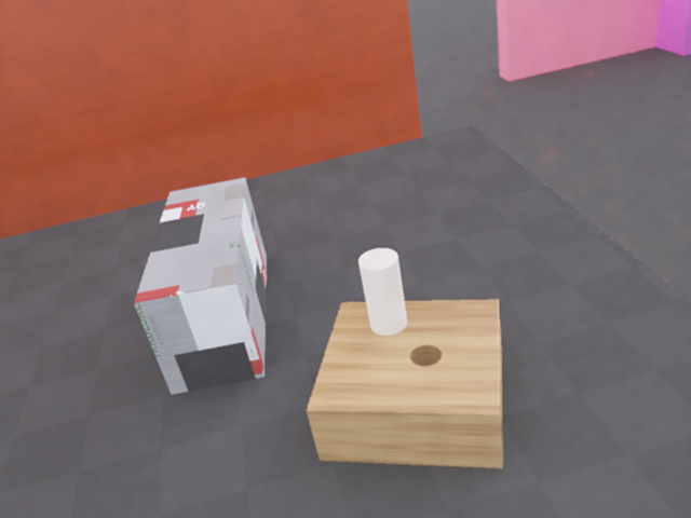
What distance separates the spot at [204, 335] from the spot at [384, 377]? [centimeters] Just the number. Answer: 9.5
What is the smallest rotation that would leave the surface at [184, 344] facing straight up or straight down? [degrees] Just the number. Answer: 90
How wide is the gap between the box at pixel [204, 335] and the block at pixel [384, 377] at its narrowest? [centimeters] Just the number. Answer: 4.1
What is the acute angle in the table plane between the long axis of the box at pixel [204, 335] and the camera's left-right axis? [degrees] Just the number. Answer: 84
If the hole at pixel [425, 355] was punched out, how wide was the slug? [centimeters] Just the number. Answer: 1.4
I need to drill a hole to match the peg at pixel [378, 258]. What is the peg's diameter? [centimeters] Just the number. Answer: 1.7
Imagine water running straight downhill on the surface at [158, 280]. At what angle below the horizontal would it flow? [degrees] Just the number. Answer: 0
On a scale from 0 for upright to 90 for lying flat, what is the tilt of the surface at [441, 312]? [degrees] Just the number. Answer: 90
